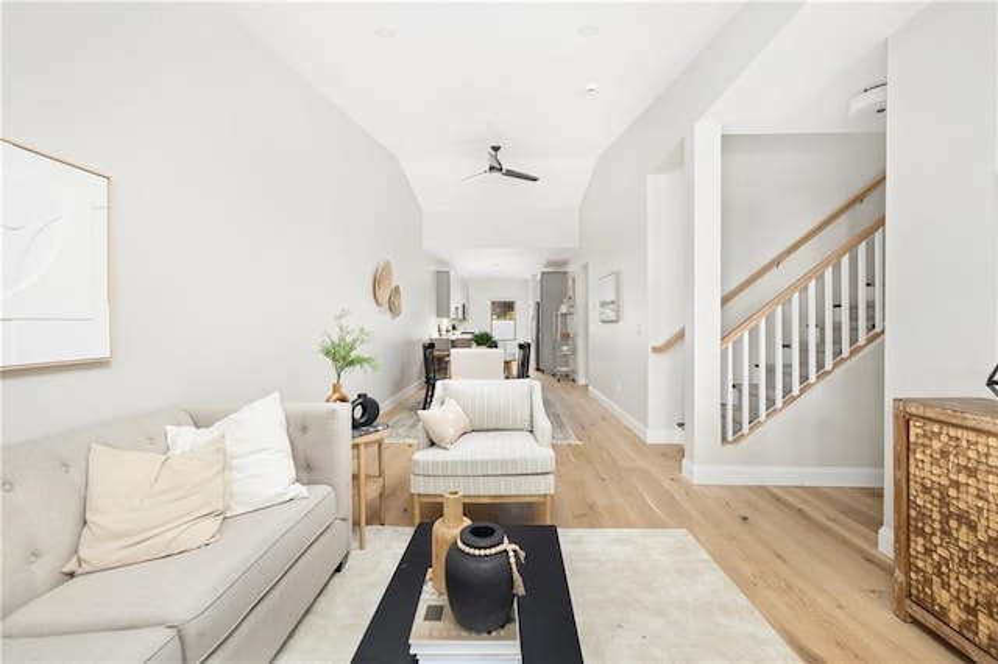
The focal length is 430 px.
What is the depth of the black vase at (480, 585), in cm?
101.5
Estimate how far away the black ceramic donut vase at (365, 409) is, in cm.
252.0
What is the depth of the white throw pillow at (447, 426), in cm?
244.3
